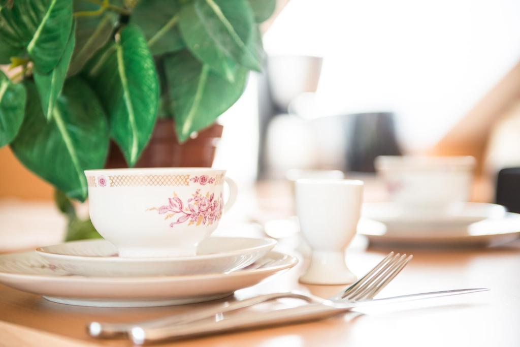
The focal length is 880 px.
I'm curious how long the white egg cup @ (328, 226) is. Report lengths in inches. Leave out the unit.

2.8

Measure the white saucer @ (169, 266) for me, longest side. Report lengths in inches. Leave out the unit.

5.2

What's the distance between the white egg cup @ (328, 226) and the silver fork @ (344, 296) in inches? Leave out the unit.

3.7

